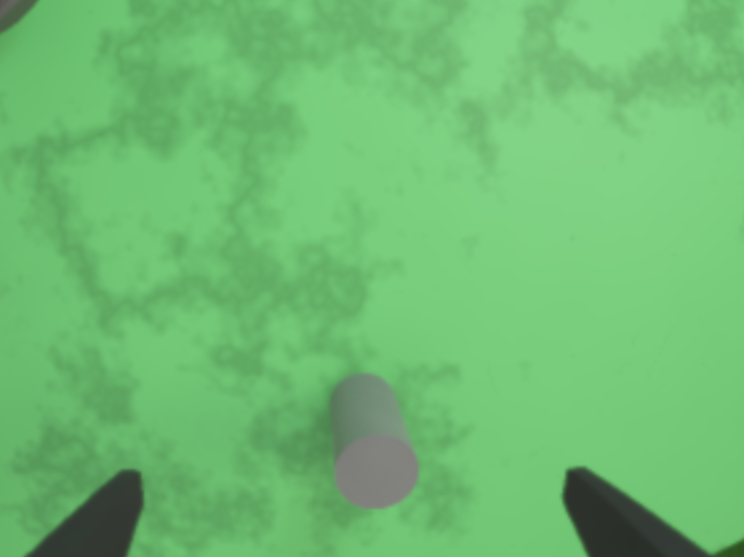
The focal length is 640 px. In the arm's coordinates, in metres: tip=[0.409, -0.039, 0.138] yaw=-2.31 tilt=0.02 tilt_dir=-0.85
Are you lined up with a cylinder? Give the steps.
Cylinder: at (372, 443)
Where the gripper would land: (333, 312)
Gap right in the image ≈ 0.013 m
Gap up in the image ≈ -0.035 m
Image right, in the arm's axes = (cos(yaw), sin(yaw)) = (cos(-2.31), sin(-2.31)) = (-0.674, -0.739)
Image up, in the arm's axes = (-sin(yaw), cos(yaw)) = (0.739, -0.674)
Move = gap right × image right + gap up × image up = 0.013 × (-0.674, -0.739) + (-0.035) × (0.739, -0.674) = (-0.035, 0.014) m
New position = tip + move = (0.409, -0.039) + (-0.035, 0.014) = (0.374, -0.025) m
Length of the move = √((-0.035)² + 0.014²) = 0.038 m
Lined up (within 0.02 m)? 0.038 ≥ 0.02, so no
